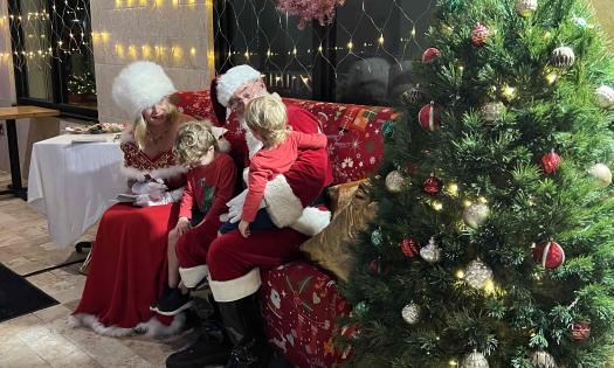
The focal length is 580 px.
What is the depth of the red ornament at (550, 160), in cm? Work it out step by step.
Edge pixels: (551, 150), (551, 173)
Actual size ~ 5.0 cm
Apparent size = 173 - 150 = 23 px
Depth = focal length * actual size / apparent size = 580 * 5.0 / 23 = 126.1 cm
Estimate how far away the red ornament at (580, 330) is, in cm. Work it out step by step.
Edge pixels: (570, 331), (590, 331)
Actual size ~ 4.5 cm
Apparent size = 590 - 570 = 20 px
Depth = focal length * actual size / apparent size = 580 * 4.5 / 20 = 130.5 cm
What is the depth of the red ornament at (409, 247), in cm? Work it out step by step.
Edge pixels: (409, 238), (409, 257)
Actual size ~ 4.7 cm
Apparent size = 257 - 238 = 19 px
Depth = focal length * actual size / apparent size = 580 * 4.7 / 19 = 143.5 cm
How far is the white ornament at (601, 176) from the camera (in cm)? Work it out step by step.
Edge pixels: (593, 164), (609, 185)
Actual size ~ 5.8 cm
Apparent size = sqrt((609 - 593)**2 + (185 - 164)**2) = 26 px
Depth = focal length * actual size / apparent size = 580 * 5.8 / 26 = 129.4 cm
